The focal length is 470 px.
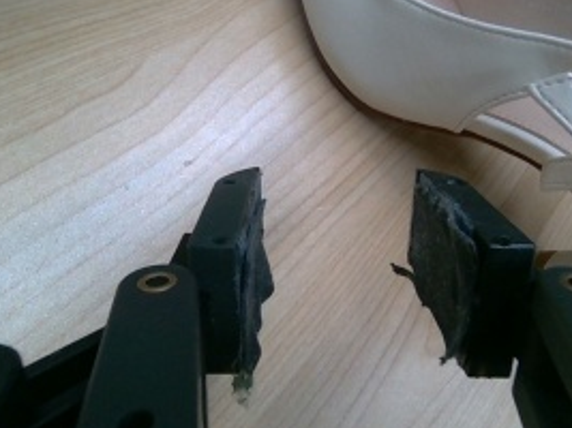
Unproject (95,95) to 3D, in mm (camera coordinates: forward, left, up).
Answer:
(138, 57, 35)

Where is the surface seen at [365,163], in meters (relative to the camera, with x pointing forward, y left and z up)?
(0.166, -0.028, 0.018)

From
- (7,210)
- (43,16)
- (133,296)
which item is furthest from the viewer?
(43,16)

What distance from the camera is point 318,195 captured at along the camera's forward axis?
0.15 meters

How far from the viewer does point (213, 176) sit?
143mm

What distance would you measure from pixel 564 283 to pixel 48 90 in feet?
0.44

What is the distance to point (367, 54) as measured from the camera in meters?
0.15

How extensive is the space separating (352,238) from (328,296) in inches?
0.86

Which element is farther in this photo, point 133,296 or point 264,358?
point 264,358

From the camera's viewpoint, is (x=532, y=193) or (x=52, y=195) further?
(x=532, y=193)

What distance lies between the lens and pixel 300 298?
140mm

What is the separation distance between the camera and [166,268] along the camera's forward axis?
7.6 cm

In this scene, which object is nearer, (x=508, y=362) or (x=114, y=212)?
(x=508, y=362)

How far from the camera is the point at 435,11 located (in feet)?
0.44

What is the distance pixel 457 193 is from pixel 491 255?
2.2 cm

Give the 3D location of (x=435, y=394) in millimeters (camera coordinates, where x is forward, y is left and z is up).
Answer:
(146, -47, -57)

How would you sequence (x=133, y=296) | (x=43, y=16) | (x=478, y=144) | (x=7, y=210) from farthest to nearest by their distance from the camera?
(x=478, y=144)
(x=43, y=16)
(x=7, y=210)
(x=133, y=296)

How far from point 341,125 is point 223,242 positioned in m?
0.10

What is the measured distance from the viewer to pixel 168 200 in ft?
0.44

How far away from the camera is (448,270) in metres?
0.09

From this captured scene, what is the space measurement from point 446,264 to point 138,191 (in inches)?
3.41

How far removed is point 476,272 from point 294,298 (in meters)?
0.07

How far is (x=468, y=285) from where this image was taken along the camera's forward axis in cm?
7.9
